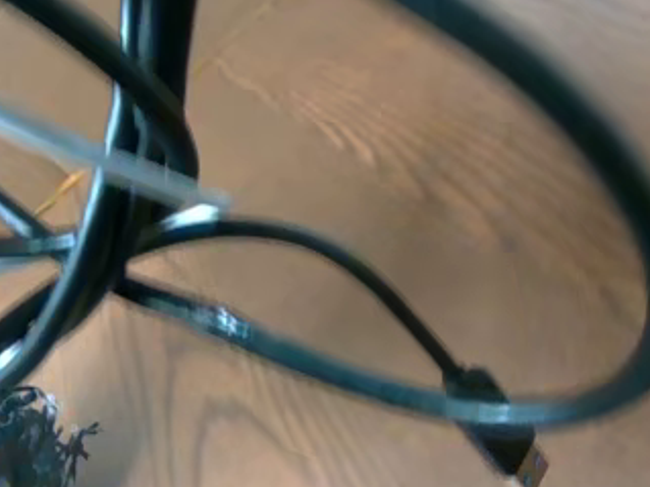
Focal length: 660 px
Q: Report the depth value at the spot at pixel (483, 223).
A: 0.430 metres
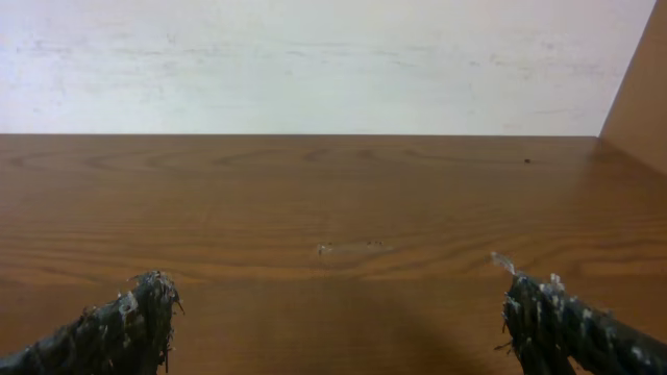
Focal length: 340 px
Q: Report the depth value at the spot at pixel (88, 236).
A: 0.364 metres
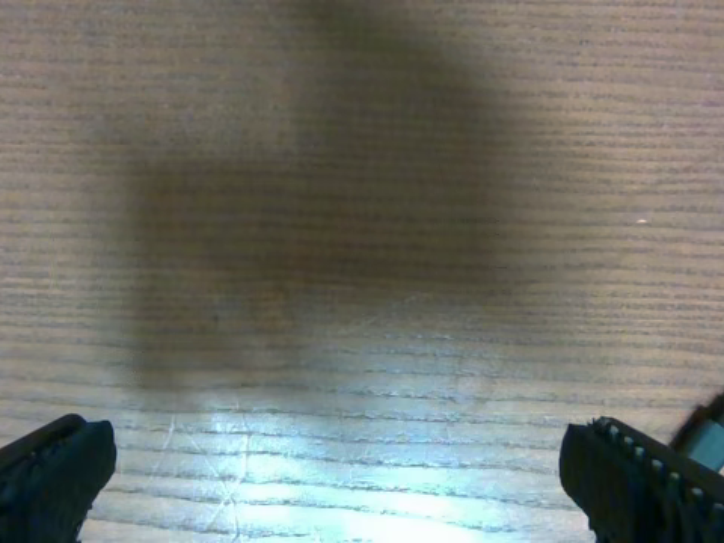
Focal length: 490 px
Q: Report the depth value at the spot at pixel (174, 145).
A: 0.146 metres
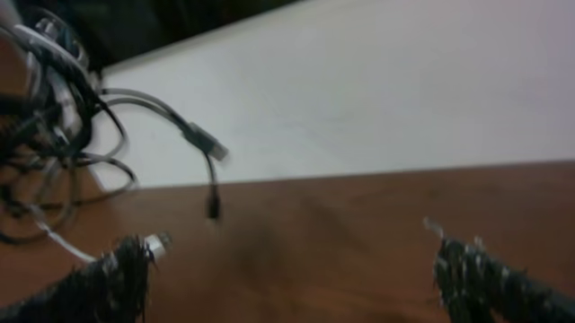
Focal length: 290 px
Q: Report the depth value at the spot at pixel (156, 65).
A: 0.724 metres
